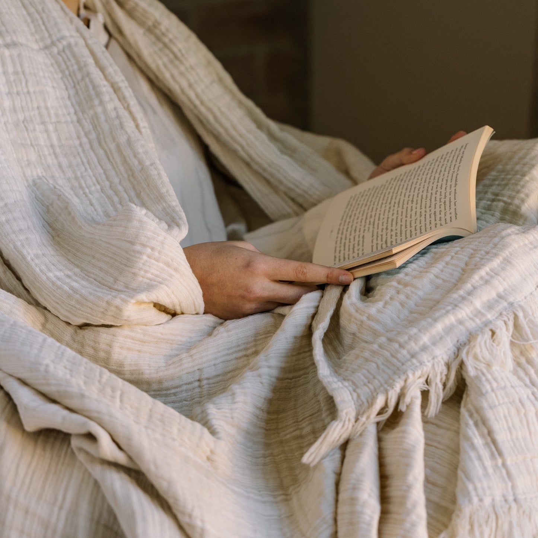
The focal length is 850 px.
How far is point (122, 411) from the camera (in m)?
0.604
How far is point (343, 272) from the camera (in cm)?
73.3
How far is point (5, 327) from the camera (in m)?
0.646
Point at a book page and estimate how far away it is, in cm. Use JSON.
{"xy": [401, 205], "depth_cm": 78.4}
